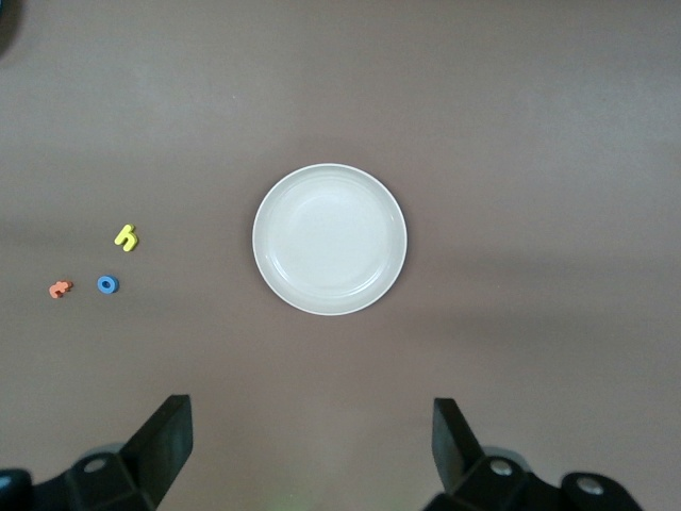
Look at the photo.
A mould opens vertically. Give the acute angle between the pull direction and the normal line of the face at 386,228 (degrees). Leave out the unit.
20

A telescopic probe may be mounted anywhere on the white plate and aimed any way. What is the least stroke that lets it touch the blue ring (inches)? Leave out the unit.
8

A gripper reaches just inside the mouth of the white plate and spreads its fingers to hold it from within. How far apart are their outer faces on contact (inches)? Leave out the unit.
7

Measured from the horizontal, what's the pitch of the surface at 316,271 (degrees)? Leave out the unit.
2

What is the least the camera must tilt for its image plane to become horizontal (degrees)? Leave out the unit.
13

